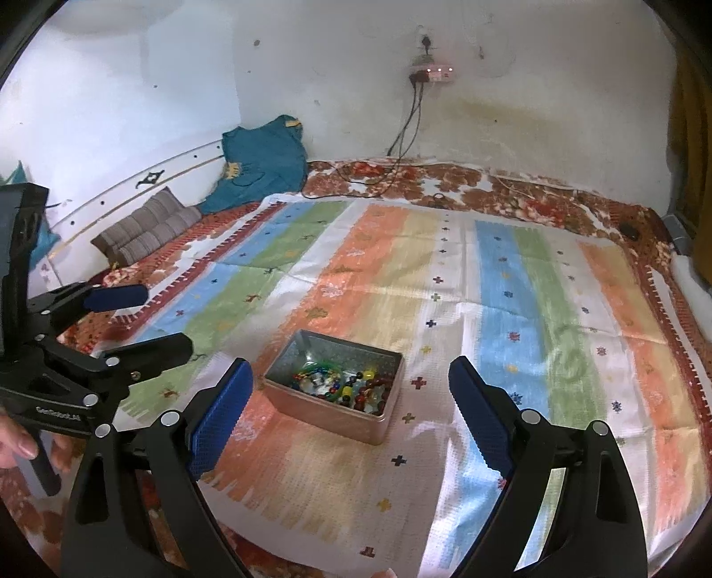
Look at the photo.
range to the spot at pixel (x=304, y=267) (centimetres) = 56
depth reading for the spot at pixel (x=526, y=286) (centimetres) = 47
closer one (the spot at pixel (x=401, y=153), the spot at pixel (x=563, y=331)) = spot at pixel (x=563, y=331)
